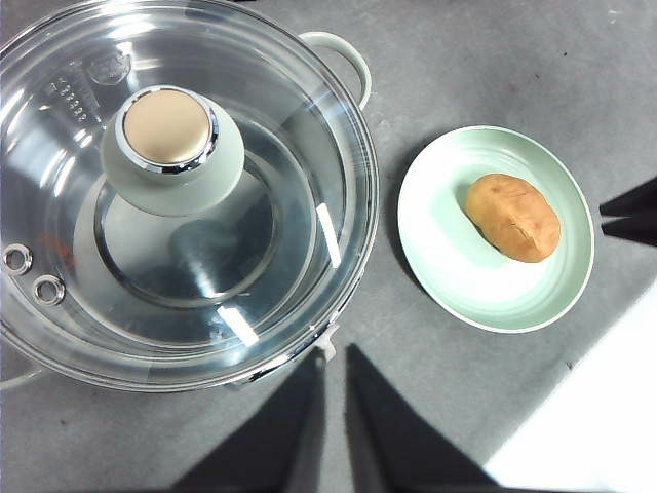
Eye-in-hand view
Accounting for perspective, the smaller of the green plate at (498, 293) and the potato is the potato.
the on-screen vertical direction for getting the potato to the green plate at (498, 293) is down
Along the image's vertical axis, the potato is displaced from the lid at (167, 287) in this direction: up.
The horizontal direction the lid must move in the image to reach the potato is right.
Compared with the green plate at (498, 293), the lid sits to the left in the photo.
